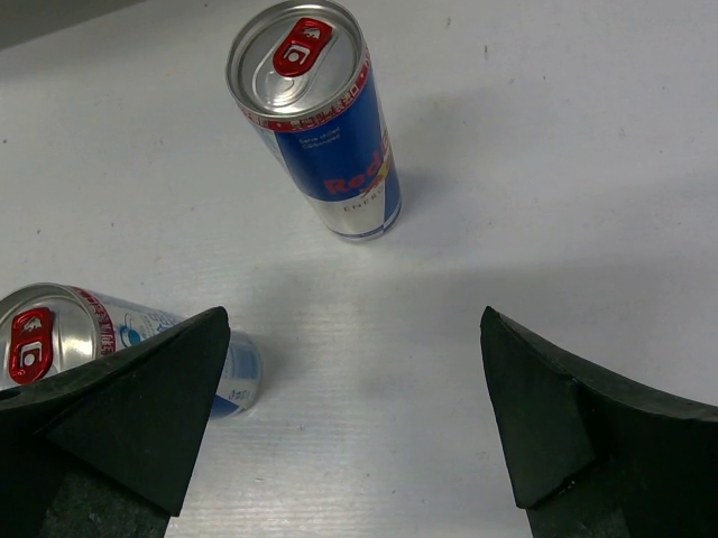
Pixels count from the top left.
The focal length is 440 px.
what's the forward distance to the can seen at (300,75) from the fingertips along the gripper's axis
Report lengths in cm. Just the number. 6.9
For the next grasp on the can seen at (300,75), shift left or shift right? left
